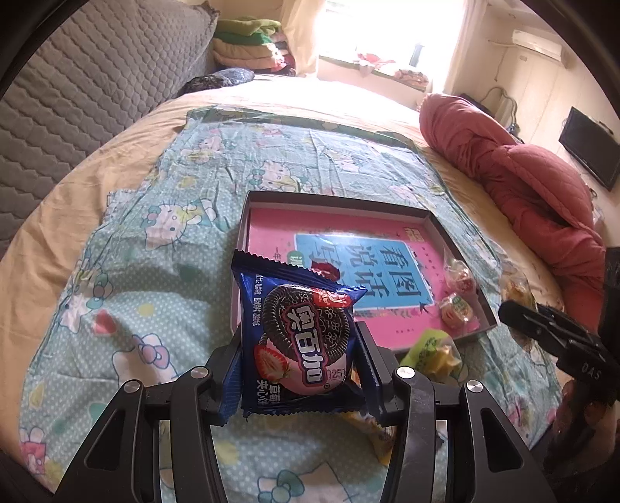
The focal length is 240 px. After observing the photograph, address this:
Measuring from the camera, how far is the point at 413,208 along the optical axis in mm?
353

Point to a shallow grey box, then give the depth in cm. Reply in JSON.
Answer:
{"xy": [333, 199], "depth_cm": 32.8}

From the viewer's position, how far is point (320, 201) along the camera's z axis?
327mm

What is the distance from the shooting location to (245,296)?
3.94 inches

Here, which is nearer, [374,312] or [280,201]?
[374,312]

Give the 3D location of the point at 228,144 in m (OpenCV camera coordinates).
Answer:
(-0.161, -0.255, 0.437)

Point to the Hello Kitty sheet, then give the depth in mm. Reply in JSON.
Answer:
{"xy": [155, 232], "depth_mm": 247}

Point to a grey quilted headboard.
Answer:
[78,97]

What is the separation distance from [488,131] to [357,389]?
90.8 centimetres

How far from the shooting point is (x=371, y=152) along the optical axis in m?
0.543

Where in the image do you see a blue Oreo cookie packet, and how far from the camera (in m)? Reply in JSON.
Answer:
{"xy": [298, 337], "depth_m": 0.094}

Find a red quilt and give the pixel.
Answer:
(523, 174)

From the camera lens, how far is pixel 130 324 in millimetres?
166

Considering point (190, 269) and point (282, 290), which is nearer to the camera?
point (282, 290)

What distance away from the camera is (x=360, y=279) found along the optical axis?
0.268 metres

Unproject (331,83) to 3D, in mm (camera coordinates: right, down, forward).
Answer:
(181, -1242, 1279)

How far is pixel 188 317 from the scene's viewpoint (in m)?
0.203

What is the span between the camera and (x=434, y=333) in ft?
0.567

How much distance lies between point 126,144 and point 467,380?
733mm

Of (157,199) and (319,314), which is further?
(157,199)

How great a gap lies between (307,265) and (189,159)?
31.4cm

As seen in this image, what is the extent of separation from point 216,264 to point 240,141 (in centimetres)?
34.3
